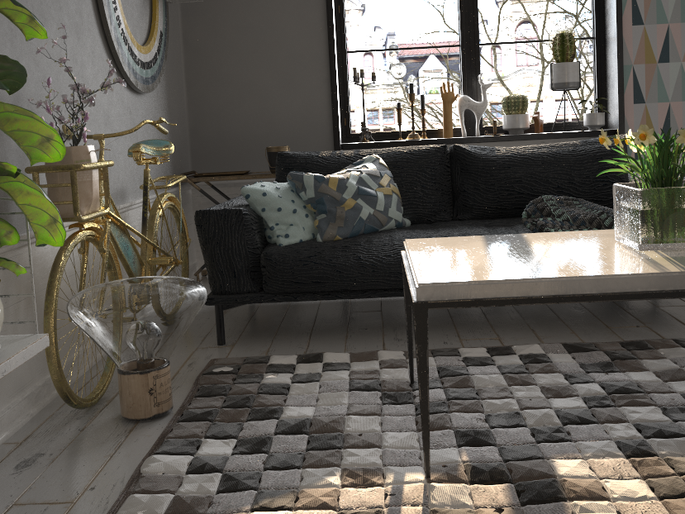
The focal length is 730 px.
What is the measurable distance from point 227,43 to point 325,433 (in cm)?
310

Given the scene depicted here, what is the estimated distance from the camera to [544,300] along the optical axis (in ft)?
5.74

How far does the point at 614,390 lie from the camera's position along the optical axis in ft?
7.71

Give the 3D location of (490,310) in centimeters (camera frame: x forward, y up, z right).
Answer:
(348, -25, 70)

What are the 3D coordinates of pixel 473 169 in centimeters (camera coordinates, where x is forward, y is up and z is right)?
(353, 42, 64)

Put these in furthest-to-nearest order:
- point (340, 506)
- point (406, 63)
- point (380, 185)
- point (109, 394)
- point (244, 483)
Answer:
point (406, 63)
point (380, 185)
point (109, 394)
point (244, 483)
point (340, 506)

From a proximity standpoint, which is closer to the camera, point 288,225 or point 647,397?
point 647,397

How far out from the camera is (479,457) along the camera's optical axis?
1.95 metres

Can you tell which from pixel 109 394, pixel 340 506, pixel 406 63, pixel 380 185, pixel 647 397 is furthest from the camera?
pixel 406 63

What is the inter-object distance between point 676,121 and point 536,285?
3348mm

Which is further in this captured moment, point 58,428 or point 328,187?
point 328,187

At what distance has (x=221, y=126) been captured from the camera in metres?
4.64

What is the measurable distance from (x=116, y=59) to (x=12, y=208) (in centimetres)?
119

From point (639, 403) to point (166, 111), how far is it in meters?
3.03

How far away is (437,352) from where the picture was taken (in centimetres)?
282

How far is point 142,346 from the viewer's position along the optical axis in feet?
7.43

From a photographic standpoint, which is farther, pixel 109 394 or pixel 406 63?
pixel 406 63

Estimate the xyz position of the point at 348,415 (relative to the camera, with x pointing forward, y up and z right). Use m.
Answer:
(2.27, -0.48, 0.02)

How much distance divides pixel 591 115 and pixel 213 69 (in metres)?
2.40

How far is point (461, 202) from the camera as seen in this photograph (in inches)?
142

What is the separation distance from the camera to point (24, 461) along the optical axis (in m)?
2.14

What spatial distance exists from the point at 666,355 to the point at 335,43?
2791 millimetres

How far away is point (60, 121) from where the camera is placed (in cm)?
242
